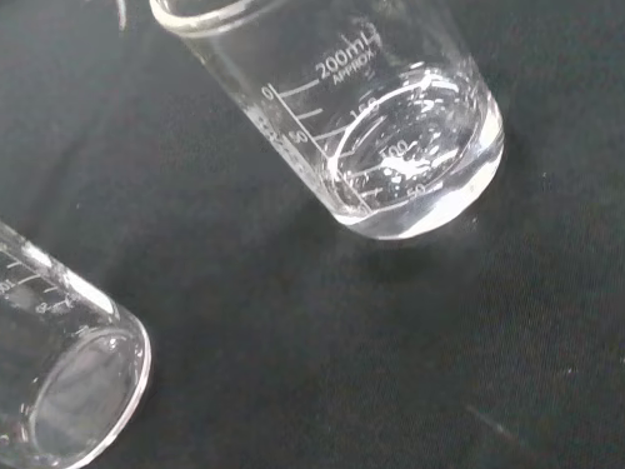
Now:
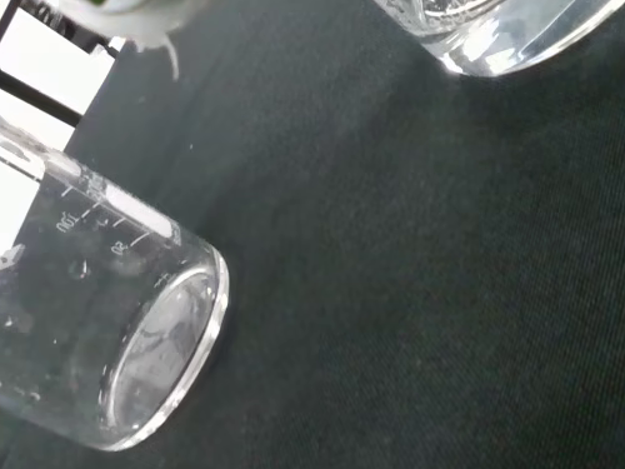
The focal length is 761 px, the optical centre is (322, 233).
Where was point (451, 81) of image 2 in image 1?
[339, 229]
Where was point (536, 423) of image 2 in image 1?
out of view
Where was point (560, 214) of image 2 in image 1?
[420, 346]
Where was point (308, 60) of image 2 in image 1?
[203, 161]
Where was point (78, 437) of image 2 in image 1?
[26, 467]
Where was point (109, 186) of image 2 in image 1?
[69, 271]
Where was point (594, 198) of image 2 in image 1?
[440, 340]
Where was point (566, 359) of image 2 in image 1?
[426, 437]
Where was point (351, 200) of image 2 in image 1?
[262, 300]
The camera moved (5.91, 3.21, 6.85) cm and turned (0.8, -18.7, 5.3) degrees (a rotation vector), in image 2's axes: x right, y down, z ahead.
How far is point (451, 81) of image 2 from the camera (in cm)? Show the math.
In image 1: (339, 229)
Lens distortion: small
With the camera's turn undone = (339, 229) rotated by (-0.8, 18.7, -5.3) degrees = (598, 226)
Disparity in x = 598 - 451 = 147 px
Pixels from centre = 598 - 322 = 276 px
Depth = (focal length × move right - pixels from centre × move ahead) / disparity = (761 × 5.91 - 276 × 6.85) / 147 = (4497.51 - 1890.6) / 147 = 2606.91 / 147 = 17.7 cm
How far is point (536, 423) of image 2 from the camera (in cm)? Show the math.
In image 1: out of view, so can't triangulate
Depth by eye ≈ 10.8 cm
